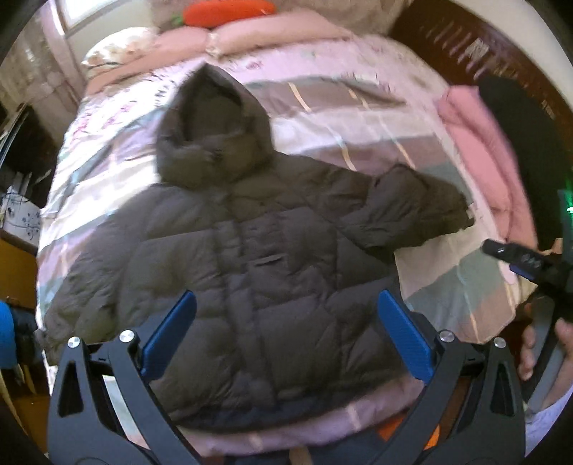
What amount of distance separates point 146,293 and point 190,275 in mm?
110

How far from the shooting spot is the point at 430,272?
1.410 feet

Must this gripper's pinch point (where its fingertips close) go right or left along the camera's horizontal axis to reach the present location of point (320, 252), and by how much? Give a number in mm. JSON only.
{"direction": "right", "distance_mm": 66}

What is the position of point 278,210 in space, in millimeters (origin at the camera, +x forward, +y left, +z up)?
(448, 16, 36)

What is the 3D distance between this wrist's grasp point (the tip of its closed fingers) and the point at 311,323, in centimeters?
27.2

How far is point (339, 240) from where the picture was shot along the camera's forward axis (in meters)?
0.422

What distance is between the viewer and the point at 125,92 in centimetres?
62.2

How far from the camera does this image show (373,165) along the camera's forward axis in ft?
1.676

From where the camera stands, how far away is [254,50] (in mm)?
722

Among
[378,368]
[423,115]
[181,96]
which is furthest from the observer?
[423,115]

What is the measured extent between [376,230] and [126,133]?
781 mm

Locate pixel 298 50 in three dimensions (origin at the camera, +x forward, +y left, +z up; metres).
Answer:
(0.728, -0.053, 0.775)

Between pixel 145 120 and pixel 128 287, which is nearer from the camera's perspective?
pixel 128 287

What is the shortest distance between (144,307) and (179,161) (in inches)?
12.63

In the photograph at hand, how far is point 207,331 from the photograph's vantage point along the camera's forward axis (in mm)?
351

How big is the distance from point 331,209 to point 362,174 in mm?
127

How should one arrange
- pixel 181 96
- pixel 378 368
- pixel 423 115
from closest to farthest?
pixel 378 368 < pixel 181 96 < pixel 423 115

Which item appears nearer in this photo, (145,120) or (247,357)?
(247,357)

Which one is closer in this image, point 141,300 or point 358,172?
point 141,300

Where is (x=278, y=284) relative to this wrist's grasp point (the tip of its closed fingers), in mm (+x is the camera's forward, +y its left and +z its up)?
(267, 15, -71)

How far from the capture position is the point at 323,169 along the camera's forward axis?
0.478 meters

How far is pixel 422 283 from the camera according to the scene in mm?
420

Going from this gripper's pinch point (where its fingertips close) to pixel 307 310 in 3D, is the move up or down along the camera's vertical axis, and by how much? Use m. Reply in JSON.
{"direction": "down", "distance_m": 0.114}

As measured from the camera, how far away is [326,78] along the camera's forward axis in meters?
0.646

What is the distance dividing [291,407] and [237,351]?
6.15 inches

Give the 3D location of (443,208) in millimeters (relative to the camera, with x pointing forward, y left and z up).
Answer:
(418, -366, 45)

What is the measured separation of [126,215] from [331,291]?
490mm
